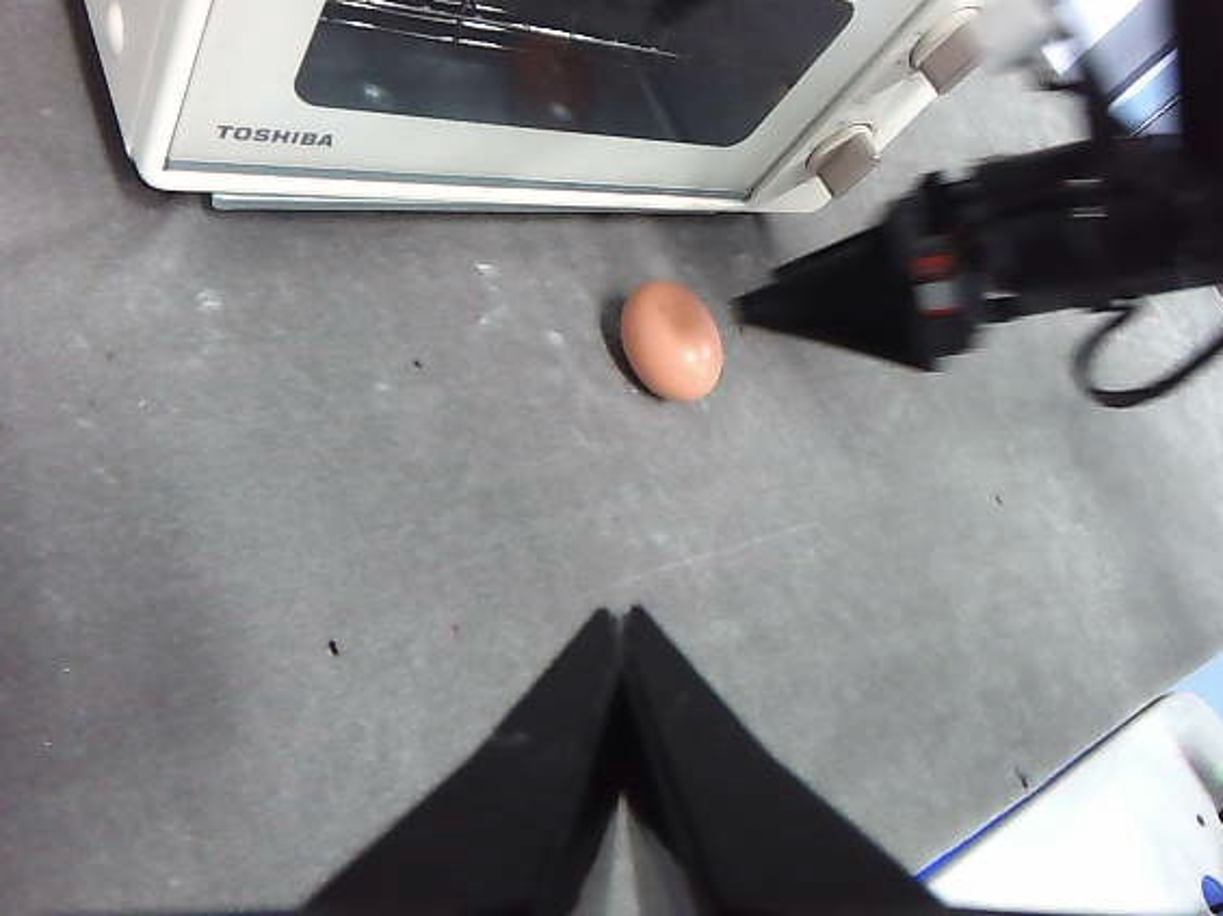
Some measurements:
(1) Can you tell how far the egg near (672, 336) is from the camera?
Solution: From the lens, the egg near (672, 336) is about 456 mm away.
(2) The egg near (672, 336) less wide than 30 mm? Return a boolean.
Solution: False
